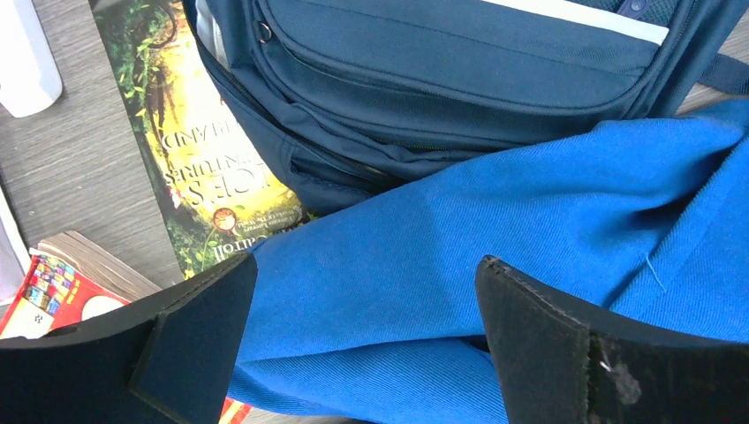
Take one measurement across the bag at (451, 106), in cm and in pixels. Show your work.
Actual size ~ 27.5 cm
Opposite edges: (229, 106), (677, 106)
Apparent size = 677 - 229 = 448 px
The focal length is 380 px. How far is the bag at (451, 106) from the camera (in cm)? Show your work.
Distance from the camera = focal length * actual size / apparent size = 380 * 27.5 / 448 = 23.3 cm
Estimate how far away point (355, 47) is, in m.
0.21
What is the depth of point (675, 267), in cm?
22.6
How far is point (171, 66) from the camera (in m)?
0.26
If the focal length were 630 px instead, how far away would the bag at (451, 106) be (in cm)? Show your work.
Distance from the camera = focal length * actual size / apparent size = 630 * 27.5 / 448 = 38.7 cm
